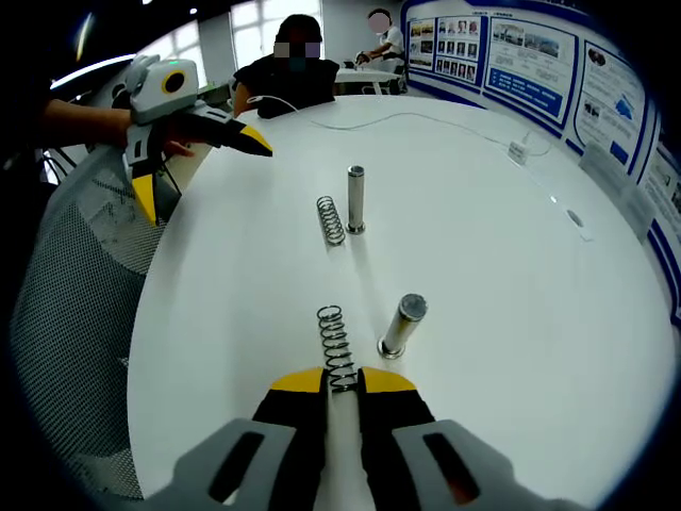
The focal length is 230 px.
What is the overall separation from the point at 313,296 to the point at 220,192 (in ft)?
0.654

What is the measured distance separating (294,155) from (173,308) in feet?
0.816

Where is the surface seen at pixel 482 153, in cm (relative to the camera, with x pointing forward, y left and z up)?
(31.0, -24.6, 19.7)

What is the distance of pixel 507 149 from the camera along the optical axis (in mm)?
346

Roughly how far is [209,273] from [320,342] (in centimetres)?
11.4

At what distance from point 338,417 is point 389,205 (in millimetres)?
183

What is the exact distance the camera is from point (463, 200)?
0.715 ft

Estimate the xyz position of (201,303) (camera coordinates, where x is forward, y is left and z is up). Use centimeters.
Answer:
(14.8, 11.1, -3.1)

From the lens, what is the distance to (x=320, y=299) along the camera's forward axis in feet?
0.493

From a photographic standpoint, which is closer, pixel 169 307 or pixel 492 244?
pixel 169 307

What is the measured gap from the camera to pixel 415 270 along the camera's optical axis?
0.163 m

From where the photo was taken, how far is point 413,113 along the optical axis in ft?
1.463

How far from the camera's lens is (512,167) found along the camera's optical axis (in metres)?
0.289

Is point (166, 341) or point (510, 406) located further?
point (166, 341)

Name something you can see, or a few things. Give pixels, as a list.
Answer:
- mesh chair (75, 319)

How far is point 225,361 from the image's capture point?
122 millimetres

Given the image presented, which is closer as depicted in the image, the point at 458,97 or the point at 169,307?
the point at 169,307

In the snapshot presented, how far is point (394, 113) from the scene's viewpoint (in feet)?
1.431
